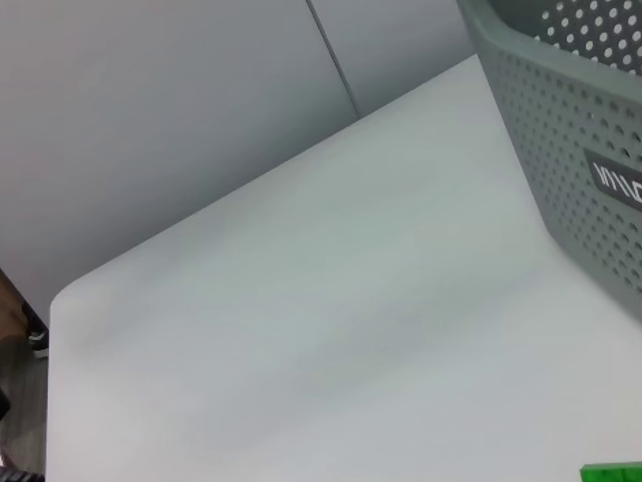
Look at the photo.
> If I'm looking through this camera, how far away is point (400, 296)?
52.3 centimeters
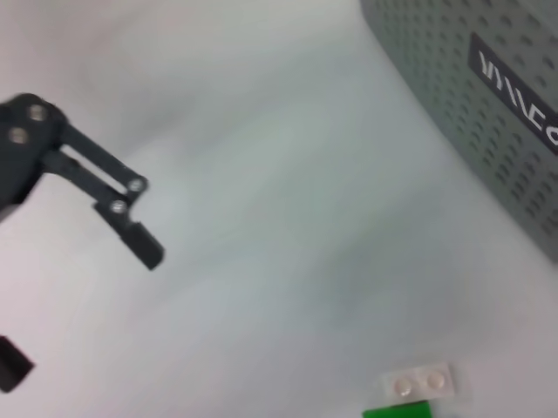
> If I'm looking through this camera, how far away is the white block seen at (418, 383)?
25.8 centimeters
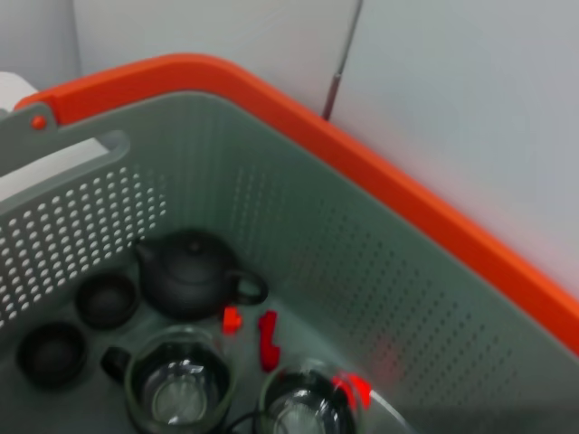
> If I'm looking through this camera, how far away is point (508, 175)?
32.9 centimeters
